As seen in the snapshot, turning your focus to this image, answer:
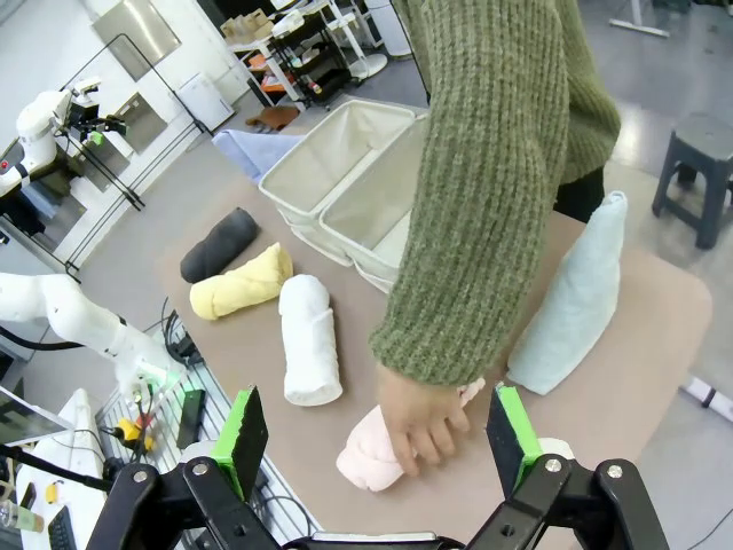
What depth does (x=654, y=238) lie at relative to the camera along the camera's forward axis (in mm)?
1422

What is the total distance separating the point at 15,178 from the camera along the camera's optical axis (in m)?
0.79

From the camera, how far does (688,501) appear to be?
89.0 centimetres

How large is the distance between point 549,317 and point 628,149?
5.770 ft

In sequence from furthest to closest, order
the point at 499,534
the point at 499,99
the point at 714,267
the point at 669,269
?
1. the point at 714,267
2. the point at 669,269
3. the point at 499,99
4. the point at 499,534

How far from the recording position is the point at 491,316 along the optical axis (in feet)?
1.11

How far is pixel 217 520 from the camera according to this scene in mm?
78

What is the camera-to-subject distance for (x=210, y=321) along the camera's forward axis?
852mm

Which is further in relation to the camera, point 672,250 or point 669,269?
point 672,250

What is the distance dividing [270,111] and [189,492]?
3.82 metres

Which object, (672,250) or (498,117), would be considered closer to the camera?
(498,117)

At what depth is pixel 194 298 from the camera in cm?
79.4

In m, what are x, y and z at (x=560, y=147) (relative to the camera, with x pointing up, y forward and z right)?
(0.124, 0.331, 0.173)

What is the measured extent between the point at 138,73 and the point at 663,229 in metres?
4.52

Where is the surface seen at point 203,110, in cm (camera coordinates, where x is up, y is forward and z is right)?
(178.8, 376.3, -167.2)

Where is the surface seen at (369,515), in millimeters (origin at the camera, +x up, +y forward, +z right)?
(-304, 497, 3)

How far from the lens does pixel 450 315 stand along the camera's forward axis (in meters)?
0.34

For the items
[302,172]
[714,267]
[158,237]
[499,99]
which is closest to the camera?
[499,99]

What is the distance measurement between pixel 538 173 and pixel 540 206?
0.089 ft

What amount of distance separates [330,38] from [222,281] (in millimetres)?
2828

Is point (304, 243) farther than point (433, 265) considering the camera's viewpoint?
Yes

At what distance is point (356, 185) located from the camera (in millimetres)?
665

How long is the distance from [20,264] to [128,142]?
1738 millimetres
